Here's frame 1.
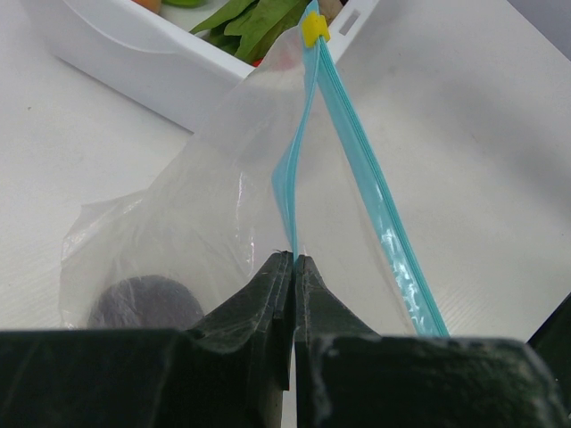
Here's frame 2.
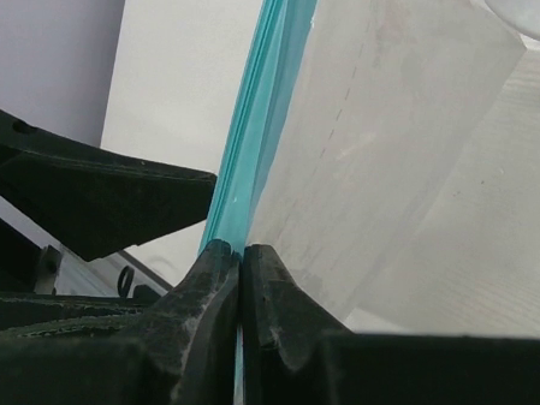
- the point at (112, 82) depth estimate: 64.5 cm
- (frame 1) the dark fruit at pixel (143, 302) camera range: 33.0 cm
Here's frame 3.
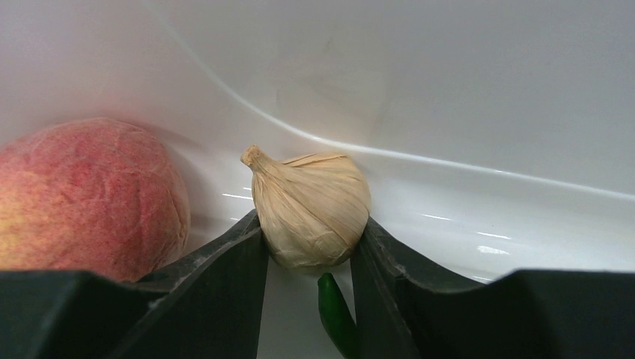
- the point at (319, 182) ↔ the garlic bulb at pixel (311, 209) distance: 1.0 cm
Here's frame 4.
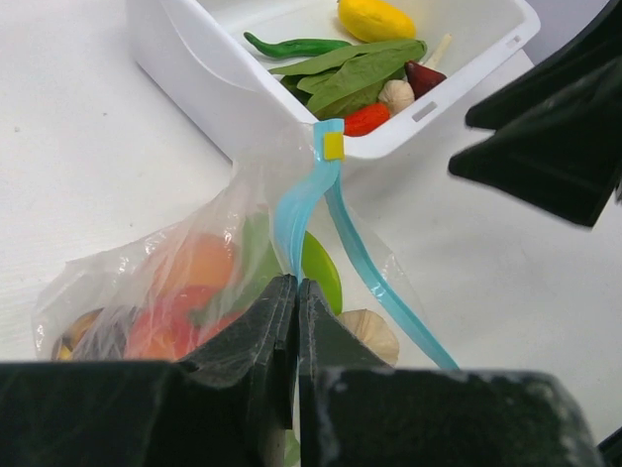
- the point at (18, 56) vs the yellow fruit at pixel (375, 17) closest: The point at (18, 56)
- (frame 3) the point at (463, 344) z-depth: 4.9 cm
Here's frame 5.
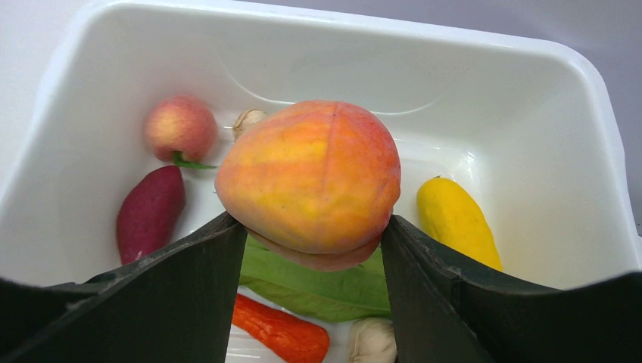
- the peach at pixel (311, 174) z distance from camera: 10.5 cm
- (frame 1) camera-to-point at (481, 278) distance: 40.8 cm
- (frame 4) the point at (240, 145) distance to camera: 40.1 cm
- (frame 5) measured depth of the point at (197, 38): 28.5 cm
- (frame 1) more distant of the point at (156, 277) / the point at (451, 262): The point at (451, 262)
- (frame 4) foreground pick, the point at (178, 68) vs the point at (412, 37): The point at (178, 68)
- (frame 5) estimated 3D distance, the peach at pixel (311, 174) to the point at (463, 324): 5.9 cm
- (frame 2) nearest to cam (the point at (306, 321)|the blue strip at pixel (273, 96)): The point at (306, 321)
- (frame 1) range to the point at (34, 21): 36.9 cm
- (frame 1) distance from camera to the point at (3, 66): 40.3 cm
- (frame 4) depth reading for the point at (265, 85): 31.3 cm
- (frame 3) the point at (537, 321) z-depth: 3.5 cm
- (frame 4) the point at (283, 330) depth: 10.1 cm
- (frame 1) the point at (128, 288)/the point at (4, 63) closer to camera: The point at (128, 288)
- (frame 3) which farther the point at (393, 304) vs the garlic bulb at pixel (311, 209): The garlic bulb at pixel (311, 209)
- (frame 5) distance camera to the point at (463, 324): 6.6 cm
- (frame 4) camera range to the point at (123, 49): 46.6 cm
